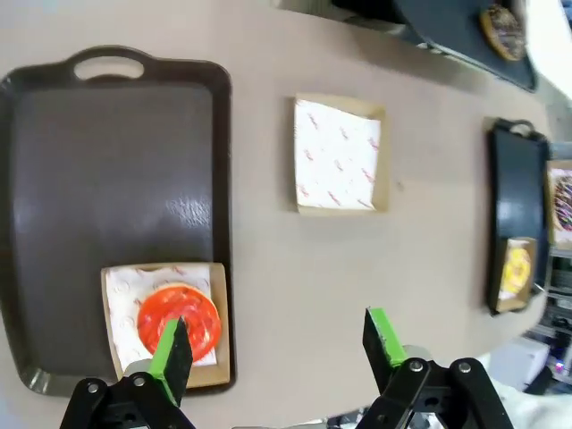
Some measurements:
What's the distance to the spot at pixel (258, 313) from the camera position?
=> 0.389m
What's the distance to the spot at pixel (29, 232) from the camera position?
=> 0.286m
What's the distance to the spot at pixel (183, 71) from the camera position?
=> 0.325m
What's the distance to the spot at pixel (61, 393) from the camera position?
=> 0.290m
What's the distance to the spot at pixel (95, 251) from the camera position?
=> 0.315m
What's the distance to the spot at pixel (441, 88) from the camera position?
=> 0.475m
